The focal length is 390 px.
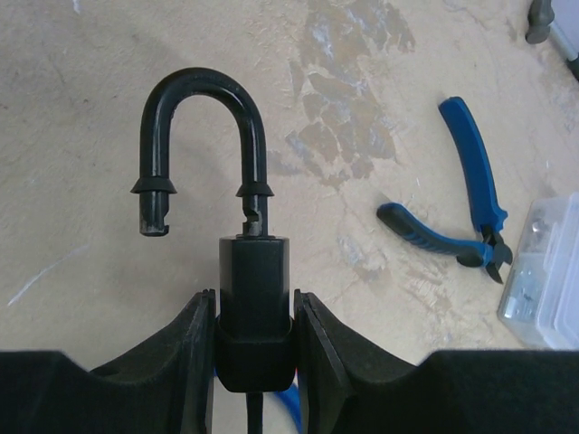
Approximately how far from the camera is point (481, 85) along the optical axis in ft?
1.134

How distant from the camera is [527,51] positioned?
0.397m

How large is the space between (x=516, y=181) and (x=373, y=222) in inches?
7.61

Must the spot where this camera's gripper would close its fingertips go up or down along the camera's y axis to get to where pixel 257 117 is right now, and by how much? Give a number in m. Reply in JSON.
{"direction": "up", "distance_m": 0.070}

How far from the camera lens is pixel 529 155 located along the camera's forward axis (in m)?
0.391

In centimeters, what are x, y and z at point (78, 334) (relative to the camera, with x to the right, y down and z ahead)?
(-8.9, 5.0, 15.9)

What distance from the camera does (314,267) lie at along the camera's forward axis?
23.3 cm

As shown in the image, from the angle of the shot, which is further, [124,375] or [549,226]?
[549,226]

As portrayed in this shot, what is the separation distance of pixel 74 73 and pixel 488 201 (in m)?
0.293

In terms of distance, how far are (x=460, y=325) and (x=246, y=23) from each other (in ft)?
0.874

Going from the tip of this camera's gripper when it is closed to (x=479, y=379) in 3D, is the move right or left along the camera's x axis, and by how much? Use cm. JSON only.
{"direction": "right", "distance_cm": 3.2}

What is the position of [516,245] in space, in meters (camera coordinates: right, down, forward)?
(0.206, 0.026, 0.370)

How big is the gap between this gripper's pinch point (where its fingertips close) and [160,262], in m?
0.062

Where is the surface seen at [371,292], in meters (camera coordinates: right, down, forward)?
(0.053, 0.049, 0.260)

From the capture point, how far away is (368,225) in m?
0.261

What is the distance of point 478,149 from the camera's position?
30.8 cm

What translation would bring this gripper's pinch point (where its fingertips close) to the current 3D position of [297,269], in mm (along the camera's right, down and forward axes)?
(16, -7, 80)

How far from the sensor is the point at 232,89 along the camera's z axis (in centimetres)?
12.2

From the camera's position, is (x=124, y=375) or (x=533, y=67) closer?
(x=124, y=375)

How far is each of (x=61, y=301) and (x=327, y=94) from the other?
18.3 cm

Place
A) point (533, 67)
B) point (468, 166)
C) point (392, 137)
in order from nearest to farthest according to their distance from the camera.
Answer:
point (392, 137), point (468, 166), point (533, 67)

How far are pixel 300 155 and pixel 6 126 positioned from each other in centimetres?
14.4

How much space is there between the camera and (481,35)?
1.147 feet

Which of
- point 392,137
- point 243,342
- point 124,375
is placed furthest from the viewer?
point 392,137

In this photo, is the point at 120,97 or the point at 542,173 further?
the point at 542,173

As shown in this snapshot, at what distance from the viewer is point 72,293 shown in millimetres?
158
